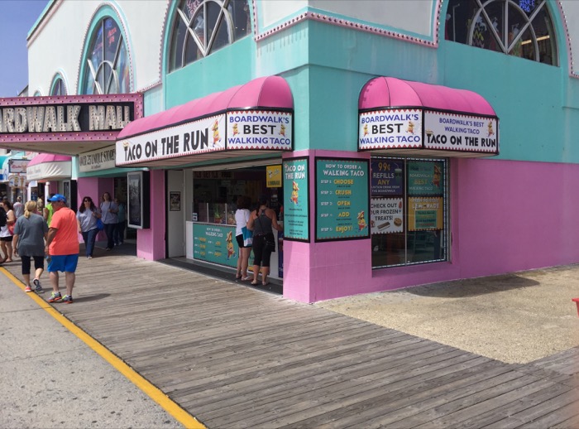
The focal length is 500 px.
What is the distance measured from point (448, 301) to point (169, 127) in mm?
6067

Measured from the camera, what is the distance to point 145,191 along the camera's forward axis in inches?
517

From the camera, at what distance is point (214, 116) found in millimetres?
8211

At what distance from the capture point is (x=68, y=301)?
823cm

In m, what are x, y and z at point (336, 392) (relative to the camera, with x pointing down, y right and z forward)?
(1.62, 0.42, 4.53)

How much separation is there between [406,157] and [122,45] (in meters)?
10.0

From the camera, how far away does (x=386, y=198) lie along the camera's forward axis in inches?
367

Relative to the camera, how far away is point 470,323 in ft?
22.5

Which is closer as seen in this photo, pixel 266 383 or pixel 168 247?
pixel 266 383

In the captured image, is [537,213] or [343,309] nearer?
[343,309]

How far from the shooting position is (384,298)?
27.5ft

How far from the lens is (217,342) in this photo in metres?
6.06

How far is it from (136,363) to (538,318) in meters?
5.52

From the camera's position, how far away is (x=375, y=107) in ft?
27.2

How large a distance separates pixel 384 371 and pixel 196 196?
376 inches

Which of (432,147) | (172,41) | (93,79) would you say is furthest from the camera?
(93,79)

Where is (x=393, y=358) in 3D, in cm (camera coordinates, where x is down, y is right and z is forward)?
(156, 113, 544)

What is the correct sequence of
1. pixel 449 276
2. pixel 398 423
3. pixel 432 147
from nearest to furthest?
pixel 398 423
pixel 432 147
pixel 449 276

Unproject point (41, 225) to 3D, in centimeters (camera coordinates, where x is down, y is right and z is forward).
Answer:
(21, -458, 923)

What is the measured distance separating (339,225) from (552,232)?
6.68 m

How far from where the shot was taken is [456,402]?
14.1 ft

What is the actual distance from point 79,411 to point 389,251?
644 centimetres

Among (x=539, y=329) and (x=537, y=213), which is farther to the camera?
(x=537, y=213)
